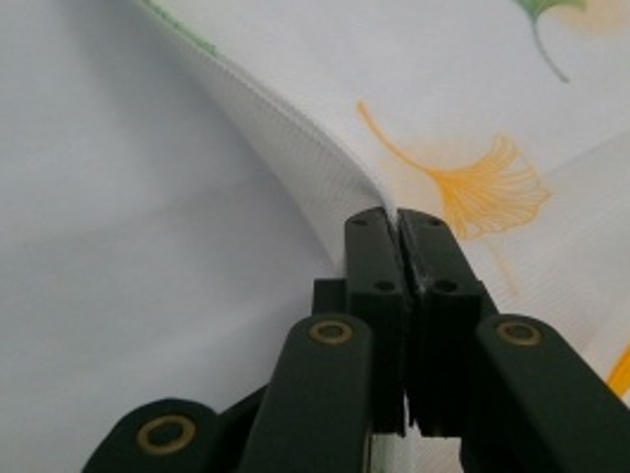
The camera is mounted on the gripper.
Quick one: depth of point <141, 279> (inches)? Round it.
Around 5 in.
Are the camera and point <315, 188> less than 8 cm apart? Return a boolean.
False
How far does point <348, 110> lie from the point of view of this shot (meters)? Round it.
Around 0.18 m.
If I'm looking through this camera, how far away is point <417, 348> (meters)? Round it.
Around 0.09 m.
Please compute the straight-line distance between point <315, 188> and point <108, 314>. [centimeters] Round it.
Around 6 cm.
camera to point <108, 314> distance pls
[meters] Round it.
Around 0.13 m.
